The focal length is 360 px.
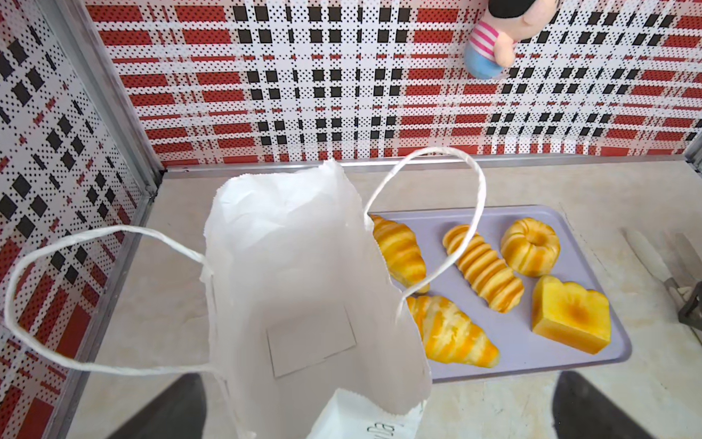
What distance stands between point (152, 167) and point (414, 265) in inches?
20.75

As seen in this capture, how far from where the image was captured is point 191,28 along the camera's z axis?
1.769 ft

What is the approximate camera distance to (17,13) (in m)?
0.439

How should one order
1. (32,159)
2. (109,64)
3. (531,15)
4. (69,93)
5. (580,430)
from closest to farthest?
1. (580,430)
2. (531,15)
3. (32,159)
4. (69,93)
5. (109,64)

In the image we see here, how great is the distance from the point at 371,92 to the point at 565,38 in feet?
1.177

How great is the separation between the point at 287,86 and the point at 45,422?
21.48 inches

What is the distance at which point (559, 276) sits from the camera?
568mm

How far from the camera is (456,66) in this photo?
0.624m

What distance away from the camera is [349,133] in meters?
0.728

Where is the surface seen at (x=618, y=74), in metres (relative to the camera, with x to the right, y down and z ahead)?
(0.526, -0.266, 0.649)

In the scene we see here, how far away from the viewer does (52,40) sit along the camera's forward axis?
496mm

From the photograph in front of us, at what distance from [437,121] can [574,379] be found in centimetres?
68.3

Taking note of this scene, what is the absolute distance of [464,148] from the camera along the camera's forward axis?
0.785m

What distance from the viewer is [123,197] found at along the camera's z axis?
0.666 metres

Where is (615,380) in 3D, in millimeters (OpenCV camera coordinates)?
(357, 201, 475)

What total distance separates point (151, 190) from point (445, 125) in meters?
0.601

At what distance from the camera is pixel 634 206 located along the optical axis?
2.167 feet

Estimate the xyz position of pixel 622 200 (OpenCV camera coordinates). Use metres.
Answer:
(0.535, -0.035, 0.668)

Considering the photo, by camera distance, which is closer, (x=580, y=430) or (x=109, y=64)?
(x=580, y=430)

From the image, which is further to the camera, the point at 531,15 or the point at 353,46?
the point at 353,46

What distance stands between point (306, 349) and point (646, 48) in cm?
76.7

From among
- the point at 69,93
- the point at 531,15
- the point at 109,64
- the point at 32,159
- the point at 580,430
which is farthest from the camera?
the point at 109,64

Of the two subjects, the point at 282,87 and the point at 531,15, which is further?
the point at 282,87
